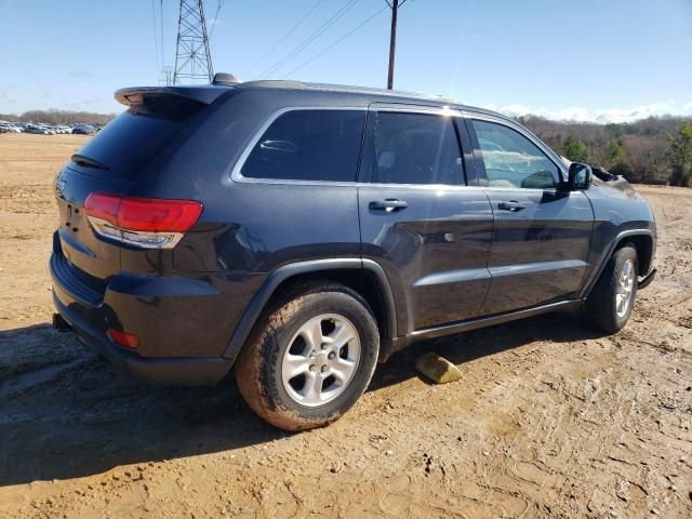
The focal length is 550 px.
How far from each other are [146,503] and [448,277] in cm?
212

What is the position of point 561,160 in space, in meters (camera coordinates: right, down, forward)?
(1.73, -0.79, 4.43)

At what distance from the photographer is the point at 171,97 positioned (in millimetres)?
2914

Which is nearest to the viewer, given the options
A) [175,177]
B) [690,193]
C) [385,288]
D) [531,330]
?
[175,177]

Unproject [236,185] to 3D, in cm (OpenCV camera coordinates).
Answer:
(-54, -36, 271)

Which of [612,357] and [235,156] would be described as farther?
[612,357]

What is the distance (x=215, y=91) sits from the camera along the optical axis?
2871 mm

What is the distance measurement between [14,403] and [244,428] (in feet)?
4.52

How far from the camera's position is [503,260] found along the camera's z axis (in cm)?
387

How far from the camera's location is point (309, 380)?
3070mm

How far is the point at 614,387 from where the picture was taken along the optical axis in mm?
3895

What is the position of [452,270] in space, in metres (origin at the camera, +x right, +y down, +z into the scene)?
(0.69, 0.07, 3.57)

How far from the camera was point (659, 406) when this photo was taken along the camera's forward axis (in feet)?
12.0

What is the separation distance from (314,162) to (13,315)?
3140 mm

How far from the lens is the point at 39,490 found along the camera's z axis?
100 inches

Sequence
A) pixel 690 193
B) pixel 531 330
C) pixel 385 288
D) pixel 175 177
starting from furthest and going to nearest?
pixel 690 193 > pixel 531 330 > pixel 385 288 > pixel 175 177

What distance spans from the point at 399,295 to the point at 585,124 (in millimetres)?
80863

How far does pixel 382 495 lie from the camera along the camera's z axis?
2641 mm

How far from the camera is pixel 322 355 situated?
3.07 m

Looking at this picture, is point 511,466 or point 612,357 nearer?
point 511,466

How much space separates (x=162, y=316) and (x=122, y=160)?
84 cm

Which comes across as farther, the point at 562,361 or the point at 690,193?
the point at 690,193

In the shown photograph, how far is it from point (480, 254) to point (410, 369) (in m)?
1.01
